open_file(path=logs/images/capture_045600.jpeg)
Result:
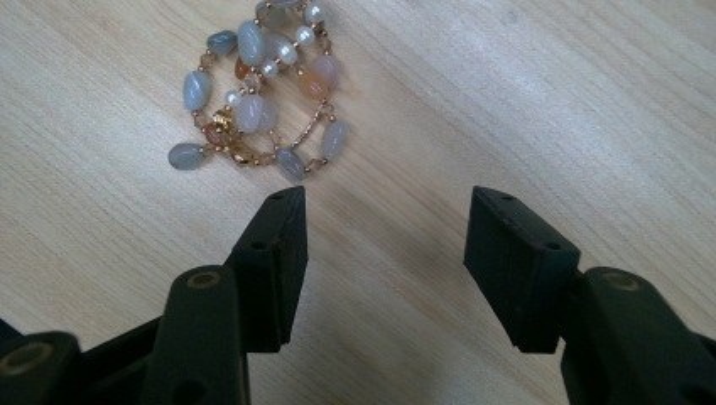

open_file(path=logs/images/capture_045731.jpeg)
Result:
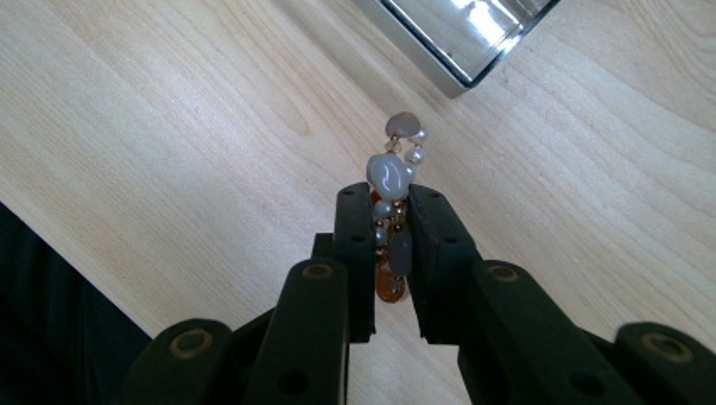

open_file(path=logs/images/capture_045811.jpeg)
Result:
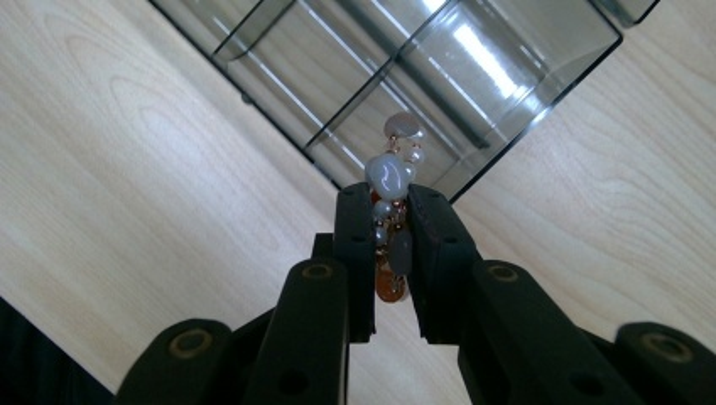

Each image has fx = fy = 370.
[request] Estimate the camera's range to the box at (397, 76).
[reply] roughly 18.9 cm
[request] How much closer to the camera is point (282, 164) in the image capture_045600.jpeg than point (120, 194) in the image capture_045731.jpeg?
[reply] 6.7 cm
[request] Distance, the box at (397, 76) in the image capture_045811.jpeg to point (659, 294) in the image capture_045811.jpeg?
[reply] roughly 18.7 cm
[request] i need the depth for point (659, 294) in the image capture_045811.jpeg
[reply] roughly 20.1 cm
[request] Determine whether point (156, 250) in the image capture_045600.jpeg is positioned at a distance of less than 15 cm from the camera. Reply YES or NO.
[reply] YES
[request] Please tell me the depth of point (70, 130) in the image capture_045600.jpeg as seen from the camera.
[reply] roughly 11.9 cm
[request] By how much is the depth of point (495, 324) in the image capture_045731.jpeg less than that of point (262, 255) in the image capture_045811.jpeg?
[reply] 14.2 cm
